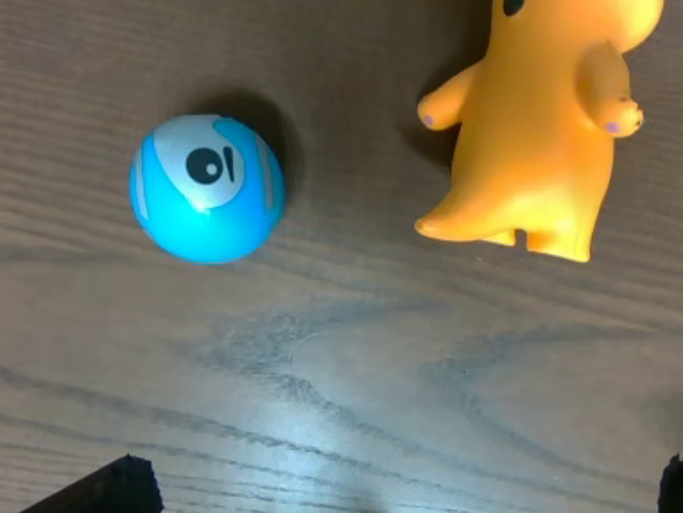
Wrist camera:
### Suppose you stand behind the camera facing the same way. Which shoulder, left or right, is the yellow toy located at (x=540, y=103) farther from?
Left

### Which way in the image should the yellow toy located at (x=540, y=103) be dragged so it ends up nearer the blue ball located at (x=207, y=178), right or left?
Left

